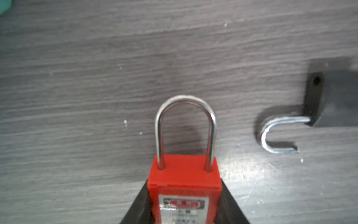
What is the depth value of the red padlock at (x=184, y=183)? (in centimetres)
7.2 centimetres

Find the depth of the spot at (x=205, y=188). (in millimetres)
71 millimetres

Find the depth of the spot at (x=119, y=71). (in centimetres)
9.0 centimetres

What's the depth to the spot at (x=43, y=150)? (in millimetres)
104 millimetres

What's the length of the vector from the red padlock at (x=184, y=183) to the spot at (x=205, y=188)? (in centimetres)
1.1 centimetres

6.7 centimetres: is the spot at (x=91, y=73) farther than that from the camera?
Yes

